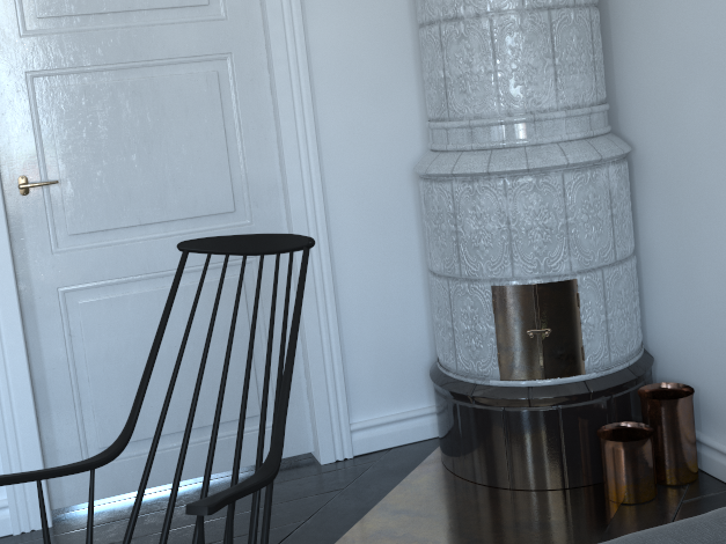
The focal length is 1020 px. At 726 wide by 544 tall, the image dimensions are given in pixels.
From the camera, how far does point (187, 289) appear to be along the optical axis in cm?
357

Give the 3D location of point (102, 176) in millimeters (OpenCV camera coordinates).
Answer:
(-872, -322, 3429)

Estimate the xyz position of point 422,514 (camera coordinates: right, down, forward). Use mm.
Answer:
(184, 745, 3206)

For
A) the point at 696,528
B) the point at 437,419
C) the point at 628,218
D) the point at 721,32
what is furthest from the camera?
the point at 437,419

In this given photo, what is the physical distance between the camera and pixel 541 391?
3.22m

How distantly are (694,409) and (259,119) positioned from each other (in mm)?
1750

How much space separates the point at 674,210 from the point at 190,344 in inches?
66.8

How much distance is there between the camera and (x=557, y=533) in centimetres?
297

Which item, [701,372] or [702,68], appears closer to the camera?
[702,68]

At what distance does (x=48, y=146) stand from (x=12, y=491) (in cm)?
113

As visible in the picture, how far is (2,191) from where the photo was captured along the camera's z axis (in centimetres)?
334

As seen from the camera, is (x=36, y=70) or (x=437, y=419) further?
(x=437, y=419)

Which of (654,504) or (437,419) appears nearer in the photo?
(654,504)

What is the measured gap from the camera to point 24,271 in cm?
340

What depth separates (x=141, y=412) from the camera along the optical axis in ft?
11.8

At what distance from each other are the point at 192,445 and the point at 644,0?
7.05 ft

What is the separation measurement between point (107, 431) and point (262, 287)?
2.34 feet

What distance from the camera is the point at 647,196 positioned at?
3.33 meters

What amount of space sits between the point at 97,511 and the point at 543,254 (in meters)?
1.74

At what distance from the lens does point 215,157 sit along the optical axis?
353cm

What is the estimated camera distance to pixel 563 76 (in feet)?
10.2

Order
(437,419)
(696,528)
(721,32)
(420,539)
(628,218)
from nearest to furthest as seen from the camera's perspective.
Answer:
1. (696,528)
2. (721,32)
3. (420,539)
4. (628,218)
5. (437,419)

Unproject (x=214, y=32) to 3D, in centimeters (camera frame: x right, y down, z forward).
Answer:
(-51, -82, 347)
